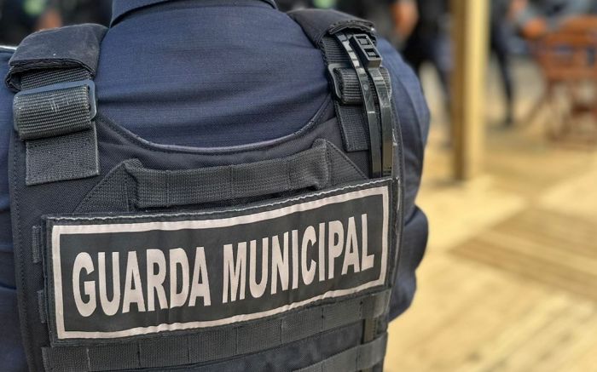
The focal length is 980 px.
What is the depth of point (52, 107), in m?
0.692
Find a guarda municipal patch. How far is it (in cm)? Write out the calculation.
Location: (215, 262)
Opposite edges: (49, 288), (389, 237)
Span in pixels = sqrt((389 - 49)^2 + (288 - 237)^2) = 344 px
True span: about 25.9 cm
Depth = focal length * true span / span in pixels = 980 * 25.9 / 344 = 73.8 cm
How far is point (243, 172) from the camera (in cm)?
73.1
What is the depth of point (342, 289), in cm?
79.5
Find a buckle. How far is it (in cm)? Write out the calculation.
Location: (63, 88)
Opposite edges: (14, 94), (95, 93)
Span in pixels = sqrt((95 - 14)^2 + (94 - 93)^2) = 81 px
True span: about 5.8 cm
Depth = focal length * true span / span in pixels = 980 * 5.8 / 81 = 70.2 cm
